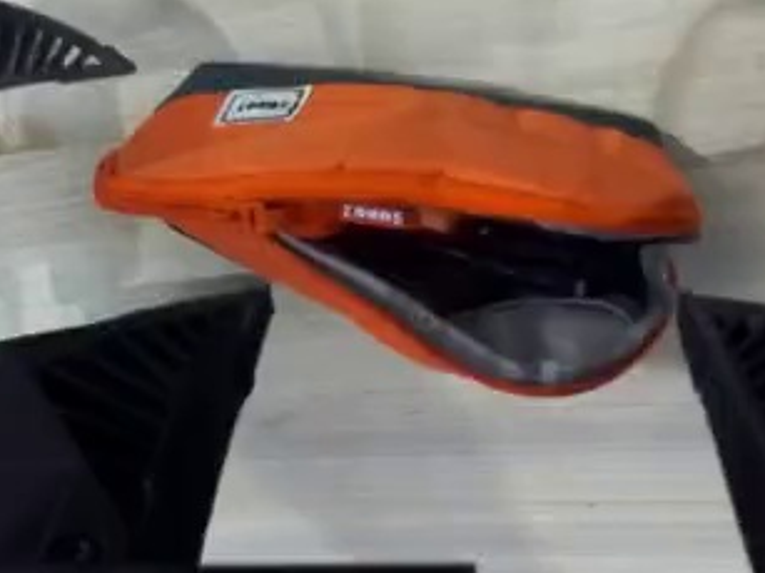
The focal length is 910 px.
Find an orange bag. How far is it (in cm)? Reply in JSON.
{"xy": [484, 165], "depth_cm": 29.1}
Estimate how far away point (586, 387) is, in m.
0.305
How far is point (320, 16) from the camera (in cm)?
39.3
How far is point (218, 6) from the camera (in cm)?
40.6
